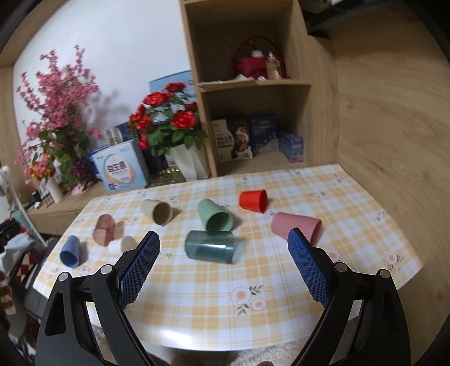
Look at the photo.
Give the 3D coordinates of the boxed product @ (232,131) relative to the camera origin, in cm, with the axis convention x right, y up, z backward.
[4.8, 26.4, -80.1]
